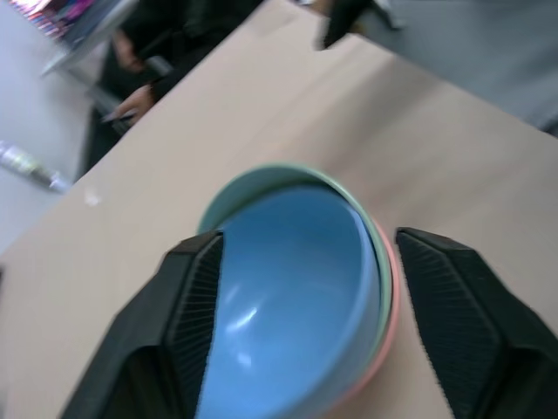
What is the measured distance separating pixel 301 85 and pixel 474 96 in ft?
0.61

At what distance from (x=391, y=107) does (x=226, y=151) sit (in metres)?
0.20

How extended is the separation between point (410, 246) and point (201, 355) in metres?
0.06

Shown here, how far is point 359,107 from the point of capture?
328 millimetres

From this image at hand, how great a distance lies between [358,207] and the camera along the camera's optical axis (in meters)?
0.18

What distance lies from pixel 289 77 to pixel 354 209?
284 millimetres

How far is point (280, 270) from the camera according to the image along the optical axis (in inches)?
9.52

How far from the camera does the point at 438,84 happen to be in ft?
0.96

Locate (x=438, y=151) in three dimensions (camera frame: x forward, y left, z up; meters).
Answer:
(0.263, -0.123, 0.046)

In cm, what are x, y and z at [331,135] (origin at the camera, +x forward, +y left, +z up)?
(33.0, -5.0, 7.3)

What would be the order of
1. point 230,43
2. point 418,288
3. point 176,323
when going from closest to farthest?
1. point 176,323
2. point 418,288
3. point 230,43

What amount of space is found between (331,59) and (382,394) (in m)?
0.34

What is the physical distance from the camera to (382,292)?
0.550ft

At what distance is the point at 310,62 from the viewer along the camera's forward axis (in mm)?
402

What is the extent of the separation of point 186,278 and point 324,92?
1.095 feet

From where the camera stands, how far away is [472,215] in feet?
0.75

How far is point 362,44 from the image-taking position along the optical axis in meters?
0.37

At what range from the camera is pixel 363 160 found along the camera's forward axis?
296 millimetres

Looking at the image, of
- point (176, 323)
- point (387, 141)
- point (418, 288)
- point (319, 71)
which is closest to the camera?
point (176, 323)

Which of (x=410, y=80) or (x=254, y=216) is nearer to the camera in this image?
(x=254, y=216)

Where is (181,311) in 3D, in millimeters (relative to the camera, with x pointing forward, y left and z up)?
(64, 18, -19)

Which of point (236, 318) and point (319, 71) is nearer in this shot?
point (236, 318)

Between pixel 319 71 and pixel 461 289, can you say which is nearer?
pixel 461 289
